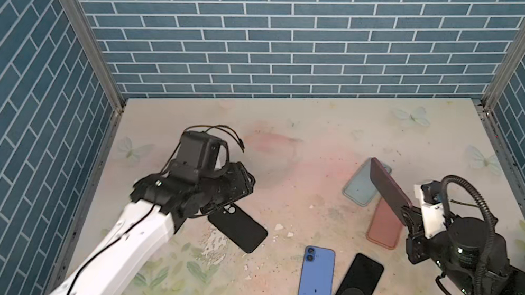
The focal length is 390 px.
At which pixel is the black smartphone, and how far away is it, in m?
(358, 285), 0.870 m
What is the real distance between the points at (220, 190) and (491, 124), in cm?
95.9
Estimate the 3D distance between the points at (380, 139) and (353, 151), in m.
0.10
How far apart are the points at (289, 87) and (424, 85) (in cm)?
42.6
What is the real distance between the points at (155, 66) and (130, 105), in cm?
16.6
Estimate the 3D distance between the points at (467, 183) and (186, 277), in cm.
66.0
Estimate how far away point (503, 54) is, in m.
1.14
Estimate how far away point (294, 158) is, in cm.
109.9
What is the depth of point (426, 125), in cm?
119.0
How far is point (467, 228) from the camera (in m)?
0.55
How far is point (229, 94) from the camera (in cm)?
125.1
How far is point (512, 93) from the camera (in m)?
1.16
